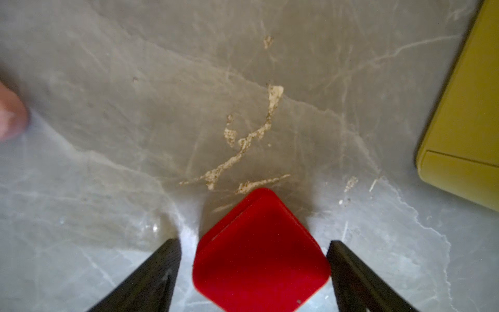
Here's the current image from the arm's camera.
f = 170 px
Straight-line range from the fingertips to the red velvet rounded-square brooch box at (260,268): 0.013 meters.
